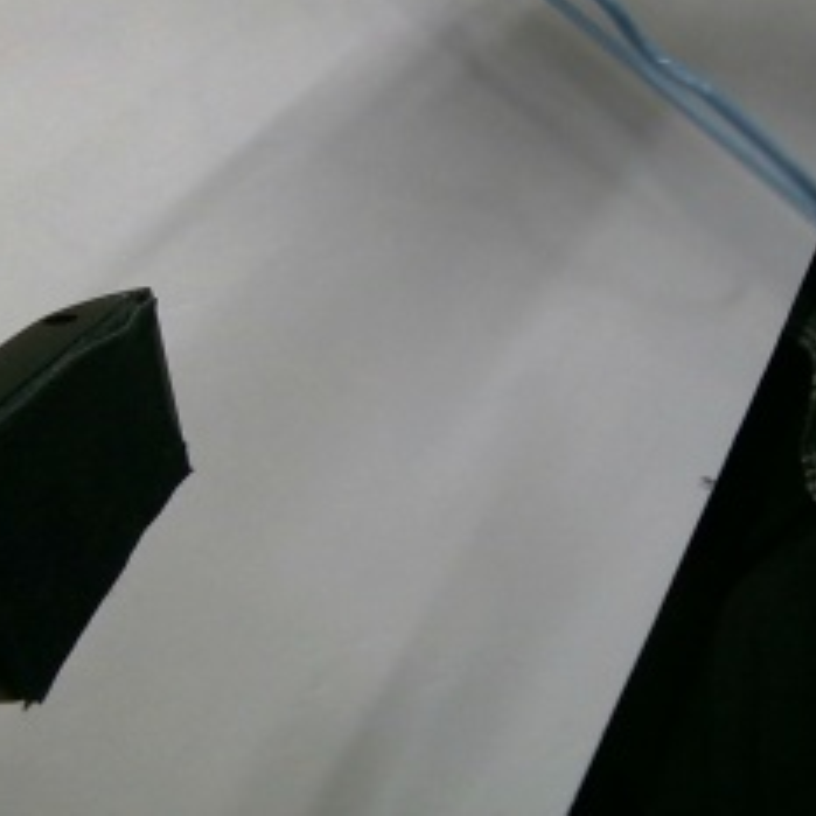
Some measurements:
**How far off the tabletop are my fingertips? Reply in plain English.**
The fingertips are 8.5 cm off the tabletop.

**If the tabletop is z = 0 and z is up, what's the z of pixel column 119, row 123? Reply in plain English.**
Pixel column 119, row 123 is 0.0 cm above the tabletop.

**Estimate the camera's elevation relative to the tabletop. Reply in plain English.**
The camera is 17.2 cm above the tabletop.

